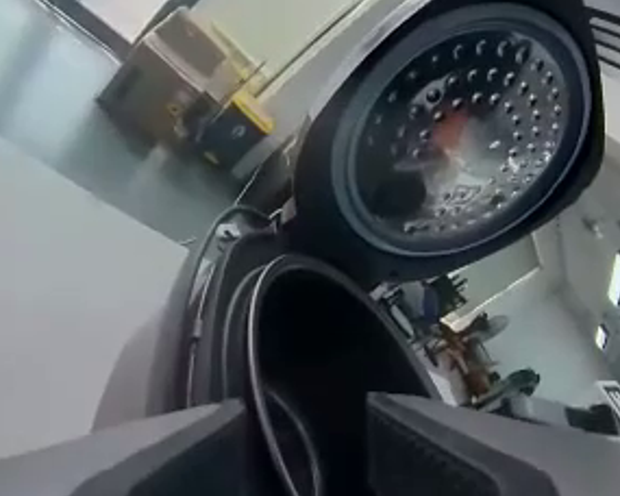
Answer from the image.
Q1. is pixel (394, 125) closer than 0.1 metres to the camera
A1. no

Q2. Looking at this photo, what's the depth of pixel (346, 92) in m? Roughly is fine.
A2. 0.18 metres

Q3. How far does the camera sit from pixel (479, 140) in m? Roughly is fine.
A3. 0.24 metres

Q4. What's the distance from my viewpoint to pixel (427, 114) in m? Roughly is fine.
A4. 0.22 metres

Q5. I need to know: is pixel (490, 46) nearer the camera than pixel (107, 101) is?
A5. yes

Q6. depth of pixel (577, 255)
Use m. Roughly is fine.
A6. 4.22 metres

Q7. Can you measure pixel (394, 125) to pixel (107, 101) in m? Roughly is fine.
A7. 2.10 metres

